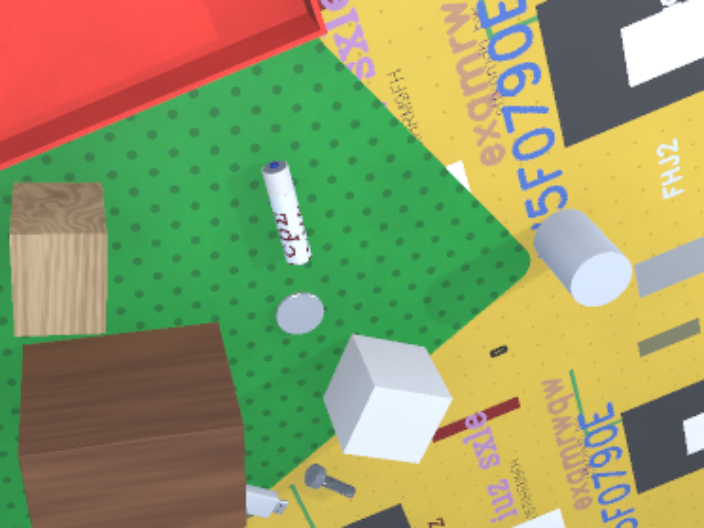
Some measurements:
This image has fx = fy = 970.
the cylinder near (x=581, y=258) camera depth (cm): 40.0
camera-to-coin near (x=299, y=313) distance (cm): 41.7
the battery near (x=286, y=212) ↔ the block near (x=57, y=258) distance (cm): 9.2
